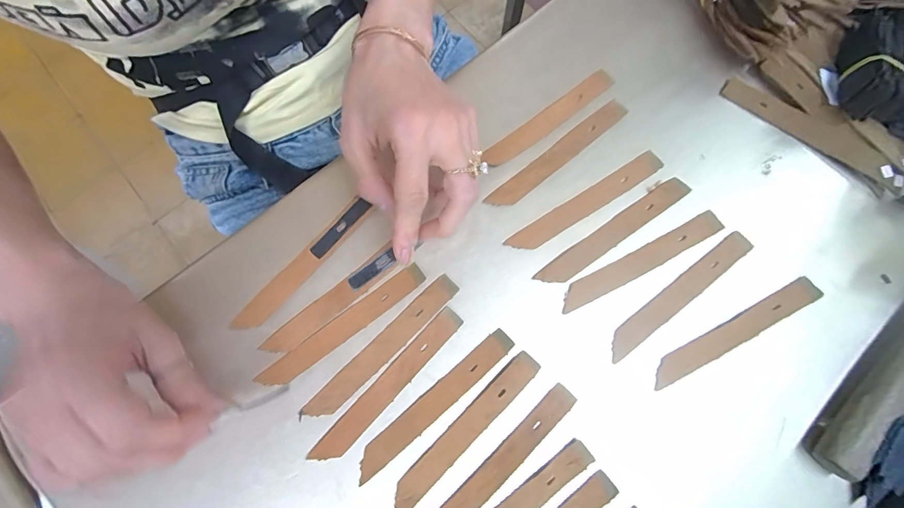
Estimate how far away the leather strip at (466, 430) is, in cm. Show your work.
Endpoints: (532, 358), (394, 506)
True span ≈ 12.7 cm
Apparent span = √((532 - 394)² + (506 - 358)²) = 202 px
Focal length ≈ 400 px
Depth = focal length × true span / apparent span = 400 × 12.7 / 202 = 25.1 cm
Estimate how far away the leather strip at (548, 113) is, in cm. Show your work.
Endpoints: (487, 163), (610, 75)
True span ≈ 11.4 cm
Apparent span = √((610 - 487)² + (163 - 75)²) = 151 px
Depth = focal length × true span / apparent span = 400 × 11.4 / 151 = 30.2 cm
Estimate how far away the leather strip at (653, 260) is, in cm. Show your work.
Endpoints: (563, 302), (719, 219)
True span ≈ 12.1 cm
Apparent span = √((719 - 563)² + (302 - 219)²) = 177 px
Depth = focal length × true span / apparent span = 400 × 12.1 / 177 = 27.3 cm
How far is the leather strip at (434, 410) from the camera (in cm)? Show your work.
Endpoints: (360, 469), (508, 336)
True span ≈ 12.7 cm
Apparent span = √((508 - 360)² + (469 - 336)²) = 199 px
Depth = focal length × true span / apparent span = 400 × 12.7 / 199 = 25.5 cm
